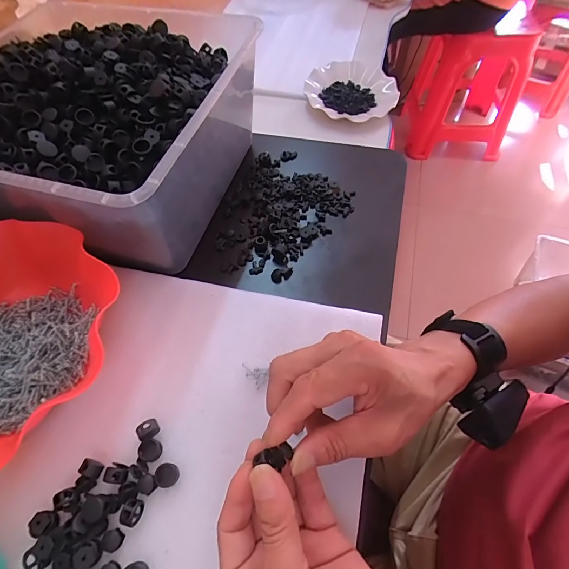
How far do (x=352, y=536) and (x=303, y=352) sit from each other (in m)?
0.14

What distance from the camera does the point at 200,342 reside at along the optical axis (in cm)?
33.2

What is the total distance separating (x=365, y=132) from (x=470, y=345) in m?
0.53

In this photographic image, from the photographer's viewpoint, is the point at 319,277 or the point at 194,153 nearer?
the point at 194,153

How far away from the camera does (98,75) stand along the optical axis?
1.109ft

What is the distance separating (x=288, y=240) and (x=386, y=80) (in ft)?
1.81

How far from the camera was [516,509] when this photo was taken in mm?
253

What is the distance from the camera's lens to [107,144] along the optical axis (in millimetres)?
311

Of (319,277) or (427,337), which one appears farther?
(319,277)

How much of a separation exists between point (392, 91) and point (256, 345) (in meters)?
0.67

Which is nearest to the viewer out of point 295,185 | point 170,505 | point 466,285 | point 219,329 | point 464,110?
point 170,505

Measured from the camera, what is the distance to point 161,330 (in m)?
0.33

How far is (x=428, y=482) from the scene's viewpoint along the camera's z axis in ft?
1.29

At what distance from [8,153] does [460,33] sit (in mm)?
1702

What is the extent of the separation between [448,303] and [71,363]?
5.066 feet

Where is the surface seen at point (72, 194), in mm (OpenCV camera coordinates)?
(-159, -68, 260)

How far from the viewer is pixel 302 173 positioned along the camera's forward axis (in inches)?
18.04

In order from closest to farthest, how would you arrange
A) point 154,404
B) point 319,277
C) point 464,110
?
point 154,404
point 319,277
point 464,110

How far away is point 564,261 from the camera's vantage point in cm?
82.3

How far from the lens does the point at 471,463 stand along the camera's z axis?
350mm

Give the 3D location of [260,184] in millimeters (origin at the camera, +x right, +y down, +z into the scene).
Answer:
(-31, -130, 451)

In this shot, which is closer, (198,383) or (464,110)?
(198,383)

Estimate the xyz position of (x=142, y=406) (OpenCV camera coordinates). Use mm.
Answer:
(-123, 105, 299)
